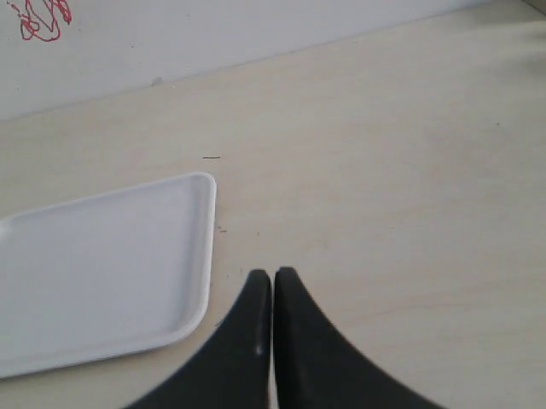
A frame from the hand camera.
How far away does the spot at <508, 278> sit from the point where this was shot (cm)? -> approximately 27.6 cm
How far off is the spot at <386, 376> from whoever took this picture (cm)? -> approximately 6.9 cm
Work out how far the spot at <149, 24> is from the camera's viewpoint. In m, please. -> approximately 0.611 m
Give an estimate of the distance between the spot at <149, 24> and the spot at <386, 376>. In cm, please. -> approximately 63.4 cm
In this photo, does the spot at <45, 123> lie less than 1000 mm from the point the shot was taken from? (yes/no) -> yes
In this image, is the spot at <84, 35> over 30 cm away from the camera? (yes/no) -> yes
